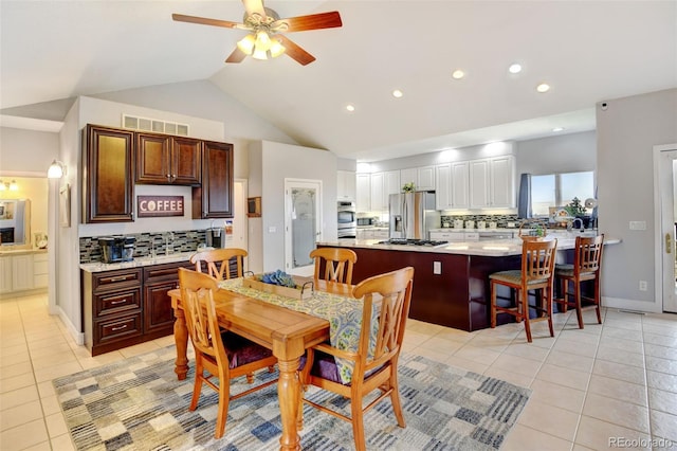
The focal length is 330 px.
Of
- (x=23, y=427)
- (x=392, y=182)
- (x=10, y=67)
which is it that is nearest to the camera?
(x=23, y=427)

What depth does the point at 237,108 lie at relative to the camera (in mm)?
6035

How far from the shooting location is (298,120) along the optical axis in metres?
6.22

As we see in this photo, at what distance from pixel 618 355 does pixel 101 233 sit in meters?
5.38

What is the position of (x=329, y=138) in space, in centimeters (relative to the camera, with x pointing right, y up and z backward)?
(-18, 173, -663)

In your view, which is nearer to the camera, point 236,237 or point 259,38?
point 259,38

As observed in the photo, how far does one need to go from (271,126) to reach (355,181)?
2.57m

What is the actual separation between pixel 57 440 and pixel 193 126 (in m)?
3.79

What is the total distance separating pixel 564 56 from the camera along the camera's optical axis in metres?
3.67

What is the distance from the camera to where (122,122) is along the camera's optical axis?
4082 mm

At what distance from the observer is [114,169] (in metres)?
3.64

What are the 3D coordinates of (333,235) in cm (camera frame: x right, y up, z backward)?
(-10, -22, -716)

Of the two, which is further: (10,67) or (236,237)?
(236,237)

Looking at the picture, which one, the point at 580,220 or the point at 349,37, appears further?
the point at 580,220

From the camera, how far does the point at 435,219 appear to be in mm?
7539

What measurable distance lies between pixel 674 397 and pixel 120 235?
530 cm

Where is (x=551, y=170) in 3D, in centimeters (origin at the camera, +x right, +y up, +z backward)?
(398, 102, -623)

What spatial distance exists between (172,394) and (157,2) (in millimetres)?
2972

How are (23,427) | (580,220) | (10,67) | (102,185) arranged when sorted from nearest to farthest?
(23,427) < (10,67) < (102,185) < (580,220)

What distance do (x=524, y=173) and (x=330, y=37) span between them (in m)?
4.63

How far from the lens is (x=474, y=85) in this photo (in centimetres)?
434

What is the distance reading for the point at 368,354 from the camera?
1.74 m

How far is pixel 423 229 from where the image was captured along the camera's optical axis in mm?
7191
